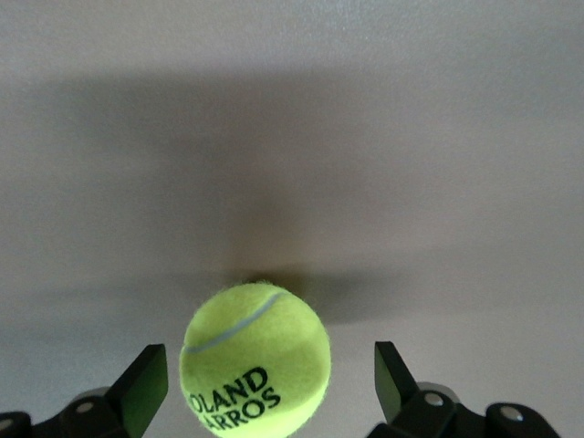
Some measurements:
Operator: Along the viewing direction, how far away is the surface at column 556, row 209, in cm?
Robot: Depth: 16.5 centimetres.
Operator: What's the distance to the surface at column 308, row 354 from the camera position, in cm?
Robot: Somewhere near 13.8 centimetres.
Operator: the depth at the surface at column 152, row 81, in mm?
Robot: It's about 140 millimetres away.
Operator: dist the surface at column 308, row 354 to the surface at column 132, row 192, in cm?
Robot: Approximately 10.5 centimetres.
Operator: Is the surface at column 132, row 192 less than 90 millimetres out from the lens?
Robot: No.
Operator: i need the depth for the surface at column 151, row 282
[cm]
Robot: Roughly 18.0 centimetres.
